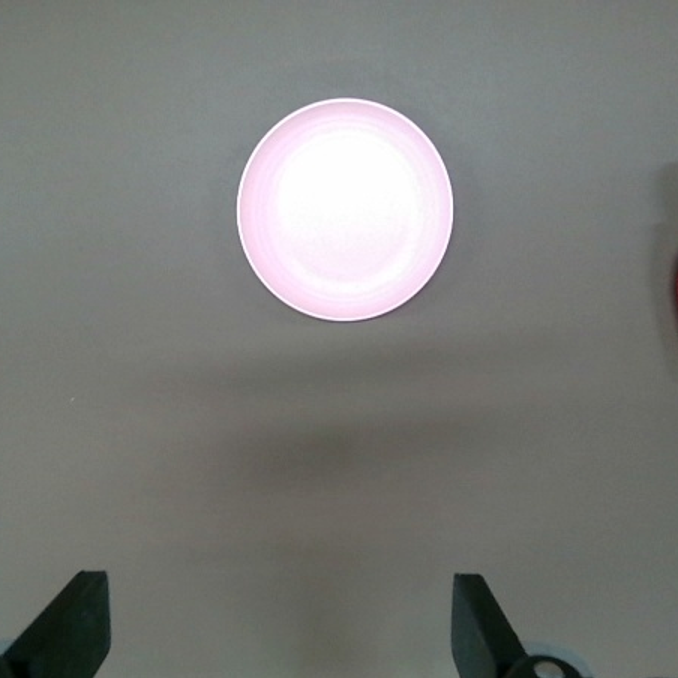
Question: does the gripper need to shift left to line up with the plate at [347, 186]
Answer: no

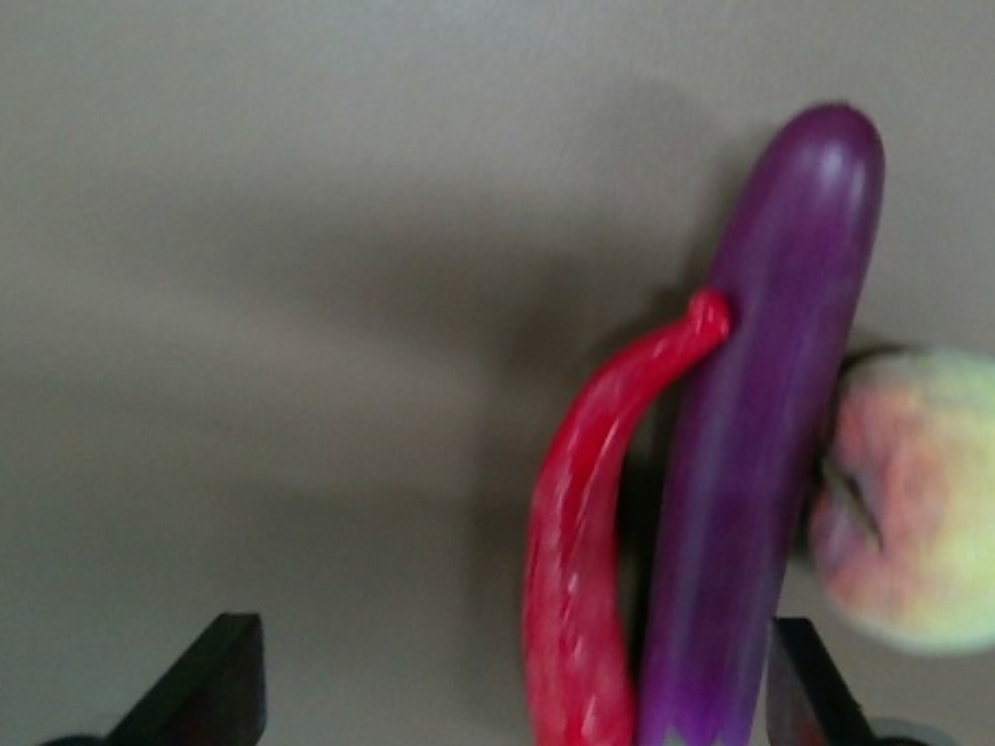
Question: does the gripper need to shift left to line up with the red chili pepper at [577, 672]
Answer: no

